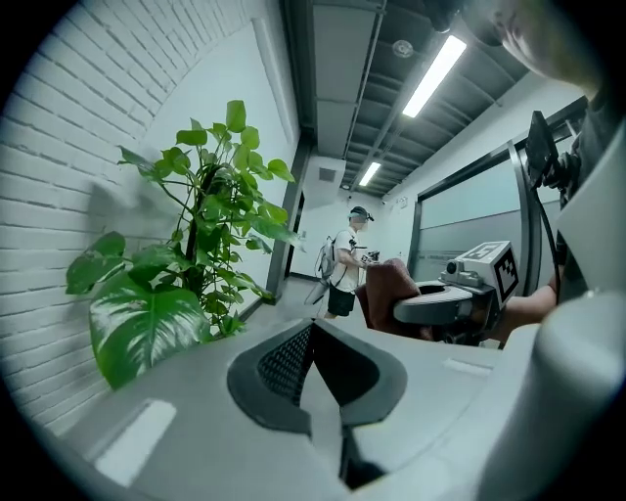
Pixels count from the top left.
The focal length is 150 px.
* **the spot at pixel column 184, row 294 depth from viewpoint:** 0.27 metres
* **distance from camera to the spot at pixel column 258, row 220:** 0.36 metres
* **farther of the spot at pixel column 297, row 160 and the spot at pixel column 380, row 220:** the spot at pixel column 380, row 220
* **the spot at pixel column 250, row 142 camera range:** 0.49 metres
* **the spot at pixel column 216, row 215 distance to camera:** 0.34 metres
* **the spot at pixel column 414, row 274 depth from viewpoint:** 2.48 metres
